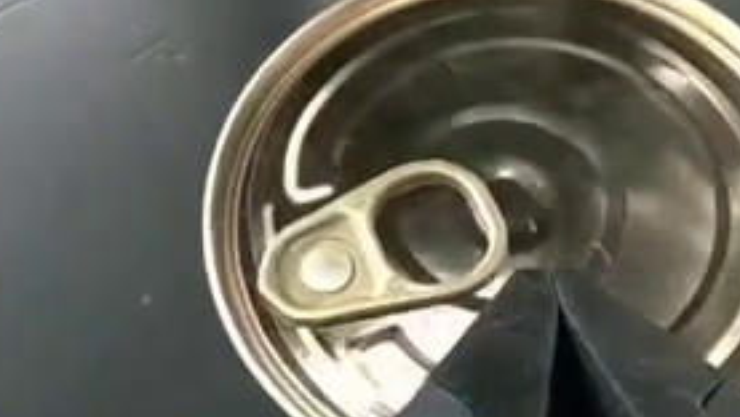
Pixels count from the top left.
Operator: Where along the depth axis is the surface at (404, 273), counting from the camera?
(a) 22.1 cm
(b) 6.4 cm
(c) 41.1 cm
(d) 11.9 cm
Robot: (d)
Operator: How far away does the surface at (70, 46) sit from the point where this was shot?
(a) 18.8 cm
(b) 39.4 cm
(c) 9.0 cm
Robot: (a)
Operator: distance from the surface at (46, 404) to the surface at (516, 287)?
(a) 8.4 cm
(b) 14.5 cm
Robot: (a)
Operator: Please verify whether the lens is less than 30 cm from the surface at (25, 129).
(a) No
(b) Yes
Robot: (b)
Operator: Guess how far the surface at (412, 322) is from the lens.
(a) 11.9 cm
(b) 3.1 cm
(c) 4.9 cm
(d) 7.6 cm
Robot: (a)
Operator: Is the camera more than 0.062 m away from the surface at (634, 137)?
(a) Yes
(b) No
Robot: (a)
